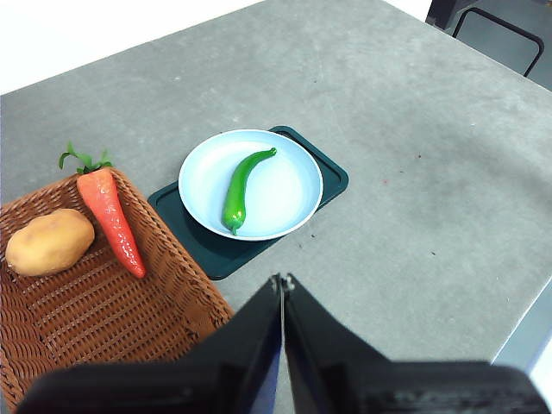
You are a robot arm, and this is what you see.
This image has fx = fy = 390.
Q: Tell me how far it is between the glossy pepper at x=241, y=186 and the spot at x=415, y=334.
(1) 14.6cm
(2) 28.9cm
A: 2
Q: How far are the spot at x=329, y=85 and the blue plate at x=294, y=193 from each other?
(1) 14.3cm
(2) 53.0cm
(3) 7.4cm
(4) 27.5cm
A: 4
Q: Find the distance between the spot at x=507, y=177 and the camera.
(1) 19.8cm
(2) 62.8cm
(3) 35.3cm
A: 2
Q: Say the depth of the blue plate at x=294, y=193.
(1) 6.4cm
(2) 56.8cm
(3) 13.2cm
(4) 27.4cm
A: 2
Q: Which one is less deep in the scene, the glossy pepper at x=241, y=186 or the spot at x=329, y=85?
(1) the spot at x=329, y=85
(2) the glossy pepper at x=241, y=186
A: 2
Q: quick q: the spot at x=136, y=28 under 60cm from the cam?
(1) Yes
(2) No
A: 2
